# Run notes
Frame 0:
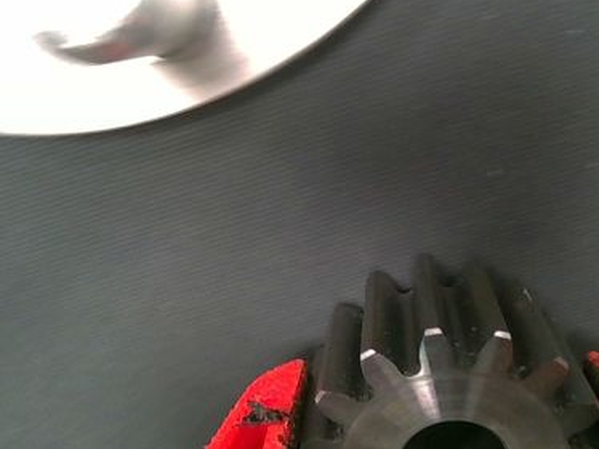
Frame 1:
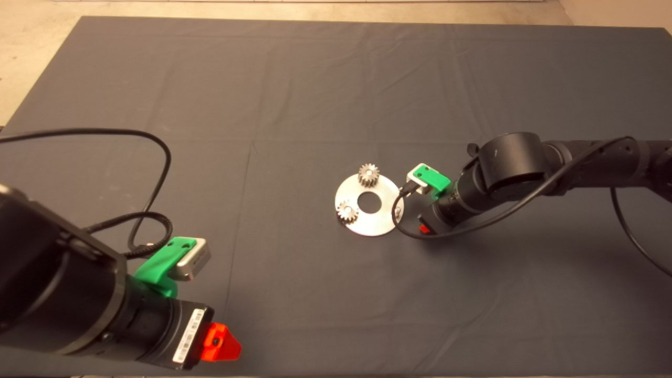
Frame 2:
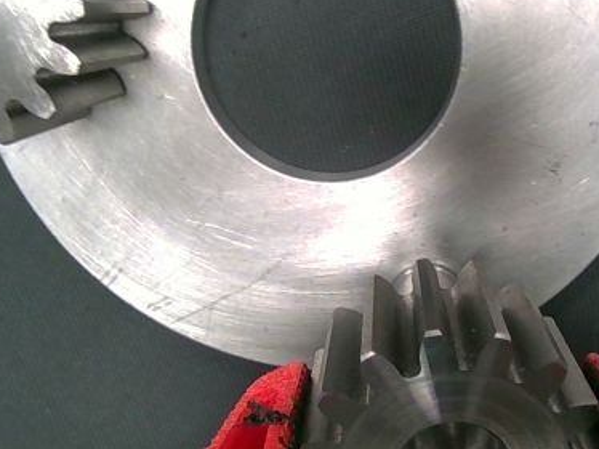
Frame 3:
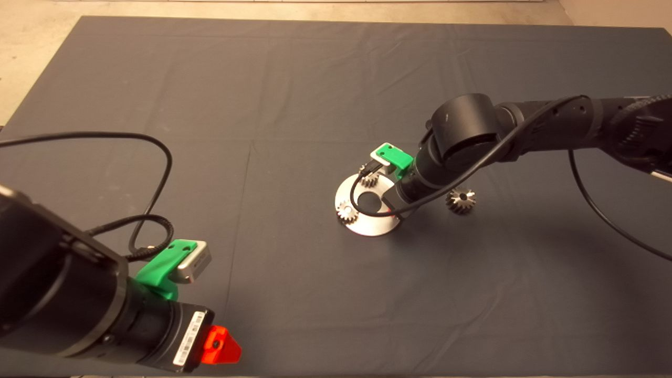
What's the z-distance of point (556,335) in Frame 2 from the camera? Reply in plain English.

The camera is 8.7 cm from point (556,335) in Frame 2.

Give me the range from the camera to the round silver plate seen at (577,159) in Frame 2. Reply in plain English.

Estimated at 11.6 cm.

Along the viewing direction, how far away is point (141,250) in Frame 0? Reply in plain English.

10.7 cm.

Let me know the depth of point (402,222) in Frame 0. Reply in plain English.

Looks like 10.1 cm.

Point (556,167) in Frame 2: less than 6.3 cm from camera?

No

